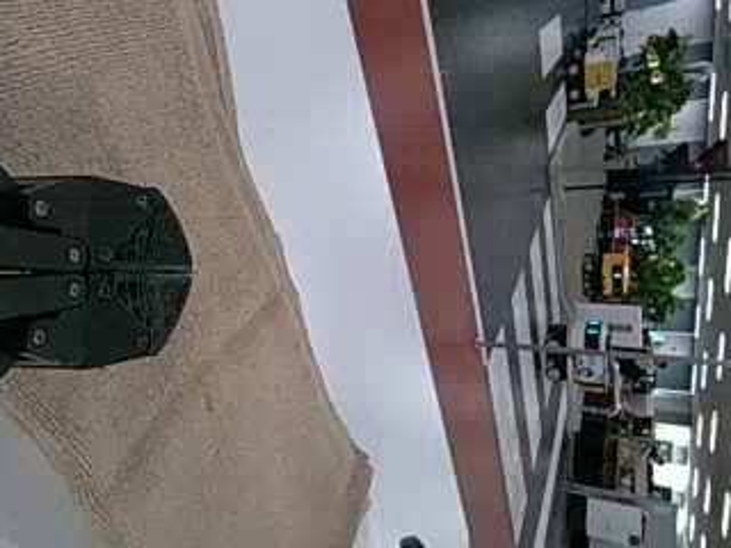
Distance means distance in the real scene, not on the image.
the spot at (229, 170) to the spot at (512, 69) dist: 498.2 centimeters.
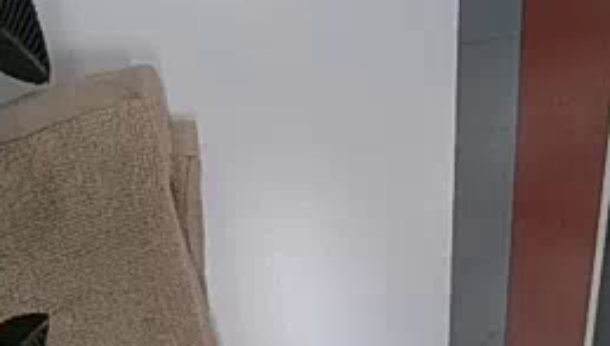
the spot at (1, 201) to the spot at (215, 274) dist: 11.7 centimeters.
